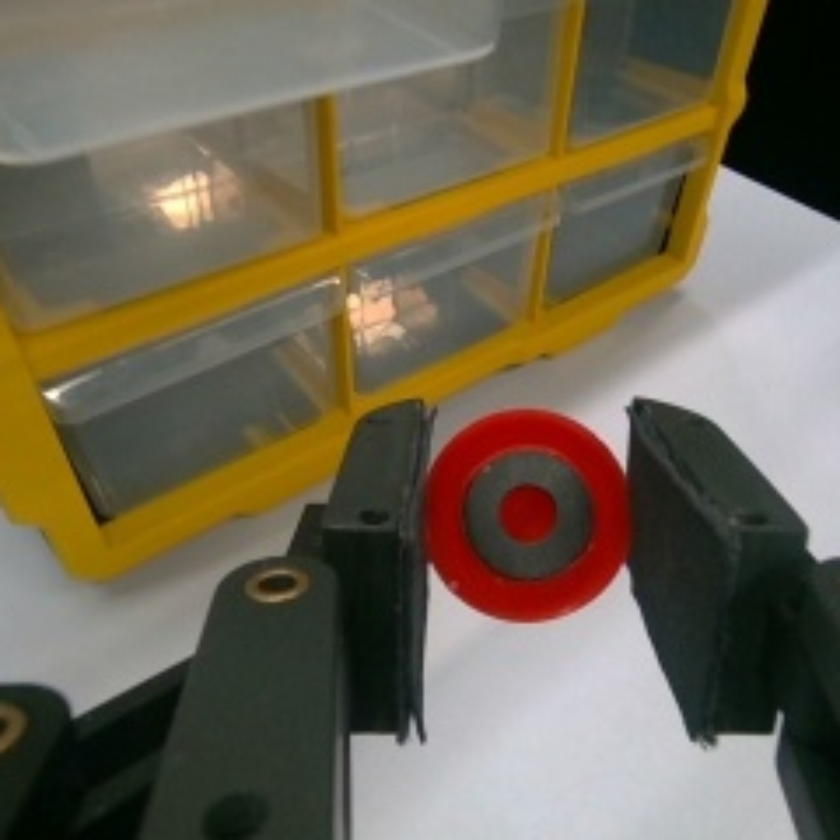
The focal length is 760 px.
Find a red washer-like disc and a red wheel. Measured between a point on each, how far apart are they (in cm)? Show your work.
Red washer-like disc: at (526, 428), depth ≈ 9.2 cm
Red wheel: at (526, 491), depth ≈ 9.2 cm
Gap across the image ≈ 0.8 cm
Depth gap = 9.2 - 9.2 = 0.0 cm
Total distance = √(gap across the image² + depth gap²) = √(0.8² + 0.0²) = 0.8 cm
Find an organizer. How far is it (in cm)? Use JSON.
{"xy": [260, 215], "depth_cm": 27.2}
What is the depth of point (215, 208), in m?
0.259
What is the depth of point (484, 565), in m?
0.091
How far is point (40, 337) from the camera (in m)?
0.238
